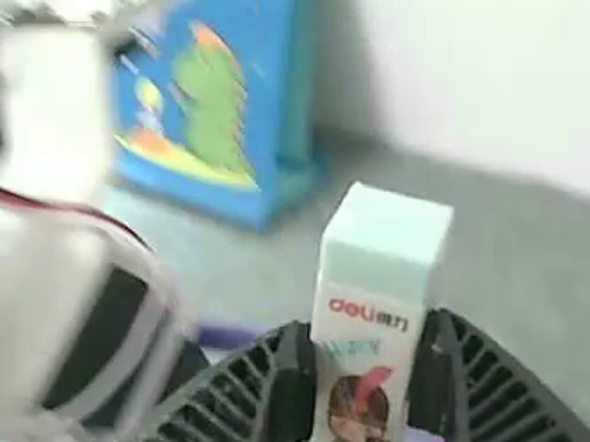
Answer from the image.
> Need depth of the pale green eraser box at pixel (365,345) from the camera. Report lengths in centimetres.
12.7
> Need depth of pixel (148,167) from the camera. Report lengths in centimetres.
64.6
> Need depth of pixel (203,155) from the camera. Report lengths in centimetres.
60.7
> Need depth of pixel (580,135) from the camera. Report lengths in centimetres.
50.0
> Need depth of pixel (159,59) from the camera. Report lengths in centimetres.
61.1
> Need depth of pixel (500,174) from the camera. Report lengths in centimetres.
55.8
